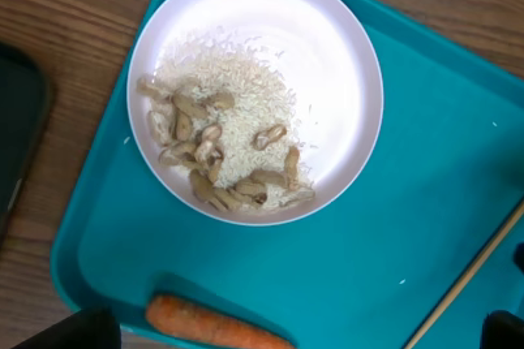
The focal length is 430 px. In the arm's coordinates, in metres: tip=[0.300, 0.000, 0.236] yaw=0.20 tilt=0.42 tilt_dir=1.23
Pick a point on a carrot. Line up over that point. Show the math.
Carrot: pixel (179, 318)
Where the gripper would land: (231, 192)
Gap right in the picture ≈ -0.038 m
Gap up in the picture ≈ -0.092 m
Picture right, in the arm's axes = (cos(yaw), sin(yaw)) = (cos(0.20), sin(0.20)) = (0.980, 0.199)
Picture up, in the arm's axes = (-sin(yaw), cos(yaw)) = (-0.199, 0.980)
Move = gap right × picture right + gap up × picture up = -0.038 × (0.980, 0.199) + (-0.092) × (-0.199, 0.980) = (-0.019, -0.098) m
Goal = tip + move = (0.300, 0.000) + (-0.019, -0.098) = (0.281, -0.098) m
Length of the move = √((-0.019)² + (-0.098)²) = 0.100 m
Lined up before the move (within 0.02 m)? 0.100 ≥ 0.02, so no
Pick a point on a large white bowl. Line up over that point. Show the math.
Large white bowl: pixel (261, 1)
Where the gripper would land: (231, 192)
Gap right in the picture ≈ 0.023 m
Gap up in the picture ≈ 0.139 m
Picture right, in the arm's axes = (cos(yaw), sin(yaw)) = (cos(0.20), sin(0.20)) = (0.980, 0.199)
Picture up, in the arm's axes = (-sin(yaw), cos(yaw)) = (-0.199, 0.980)
Move = gap right × picture right + gap up × picture up = 0.023 × (0.980, 0.199) + 0.139 × (-0.199, 0.980) = (-0.005, 0.141) m
Goal = tip + move = (0.300, 0.000) + (-0.005, 0.141) = (0.295, 0.141) m
Length of the move = √((-0.005)² + 0.141²) = 0.141 m
Lined up before the move (within 0.02 m)? 0.141 ≥ 0.02, so no
